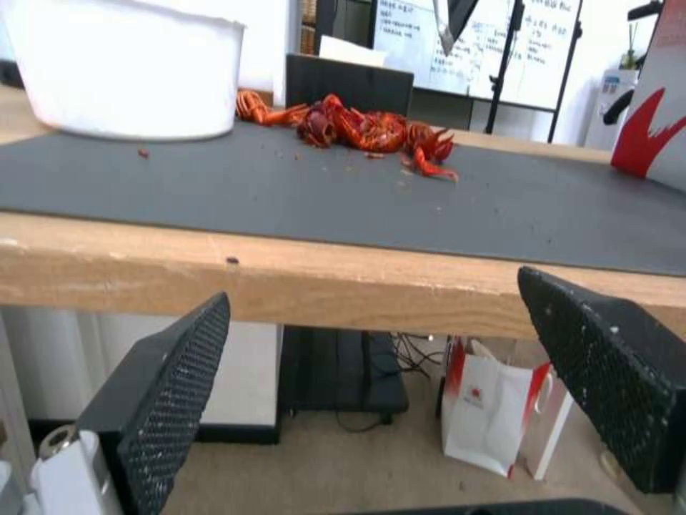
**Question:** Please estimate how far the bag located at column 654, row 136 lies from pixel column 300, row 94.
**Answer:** Approximately 550 mm.

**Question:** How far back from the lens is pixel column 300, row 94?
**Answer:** Approximately 607 mm.

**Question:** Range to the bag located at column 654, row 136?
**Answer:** Approximately 509 mm.

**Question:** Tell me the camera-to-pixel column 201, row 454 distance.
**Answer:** Approximately 992 mm.

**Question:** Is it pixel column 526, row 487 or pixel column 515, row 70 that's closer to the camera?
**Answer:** Pixel column 526, row 487.

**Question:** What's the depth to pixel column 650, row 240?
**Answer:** Approximately 265 mm.

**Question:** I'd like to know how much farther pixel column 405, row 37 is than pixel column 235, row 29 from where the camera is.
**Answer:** Approximately 1991 mm.

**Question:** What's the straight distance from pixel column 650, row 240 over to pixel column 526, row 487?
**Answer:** Approximately 990 mm.

